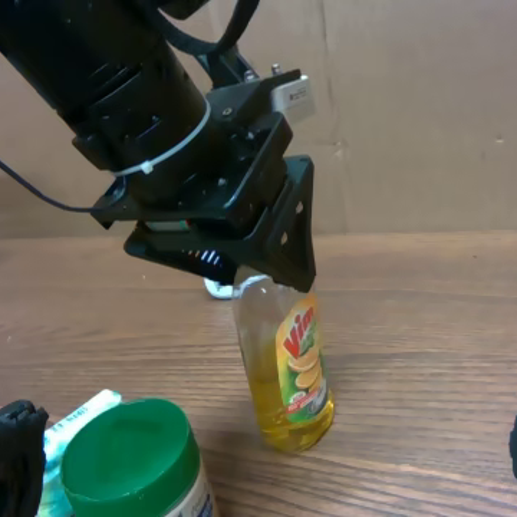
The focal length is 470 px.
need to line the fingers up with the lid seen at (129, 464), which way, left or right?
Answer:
Left.
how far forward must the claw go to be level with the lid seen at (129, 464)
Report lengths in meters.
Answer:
0.090 meters.
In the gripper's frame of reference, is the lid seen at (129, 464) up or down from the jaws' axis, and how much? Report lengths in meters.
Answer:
Down 0.114 meters.
